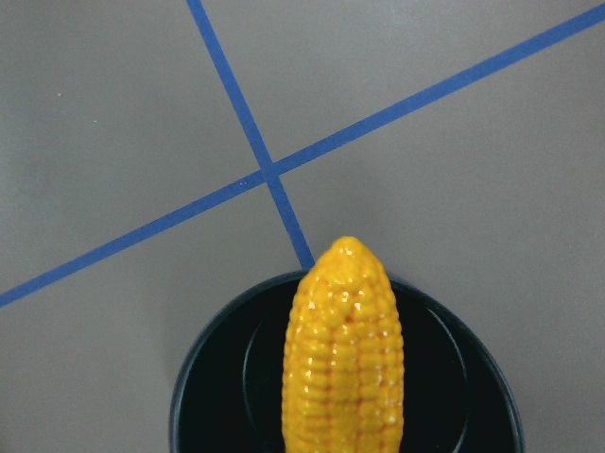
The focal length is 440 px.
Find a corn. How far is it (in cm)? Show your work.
Position in the image: (343, 351)
Opposite edges: (285, 344), (402, 344)
Size in pixels = 402 - 285 = 117 px
Real size ≈ 4.7 cm
Distance from the camera = focal length · real size / size in pixels = 440 · 4.7 / 117 = 17.7 cm
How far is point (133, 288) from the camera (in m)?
0.330
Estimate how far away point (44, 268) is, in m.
0.346
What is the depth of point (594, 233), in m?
0.268
